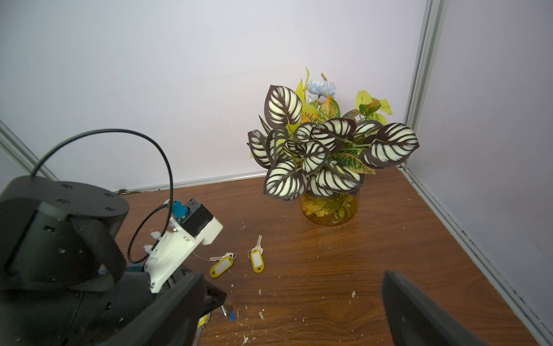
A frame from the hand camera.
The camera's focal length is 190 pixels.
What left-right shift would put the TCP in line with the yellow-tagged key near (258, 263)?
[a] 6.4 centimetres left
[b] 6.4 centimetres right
[a] 6.4 centimetres left
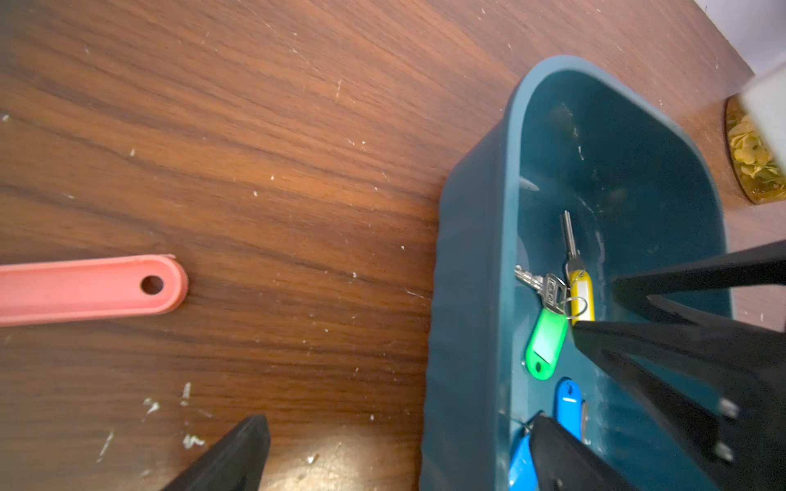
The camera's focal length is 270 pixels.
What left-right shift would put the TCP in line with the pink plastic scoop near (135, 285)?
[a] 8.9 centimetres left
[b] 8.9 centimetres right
[a] 8.9 centimetres left
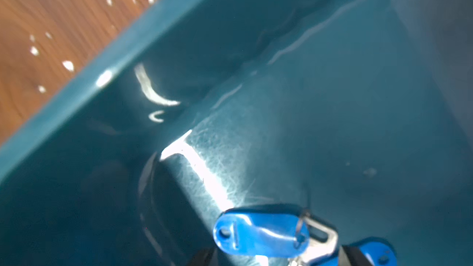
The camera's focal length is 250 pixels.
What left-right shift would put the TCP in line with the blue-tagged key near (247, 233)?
1.6 centimetres left
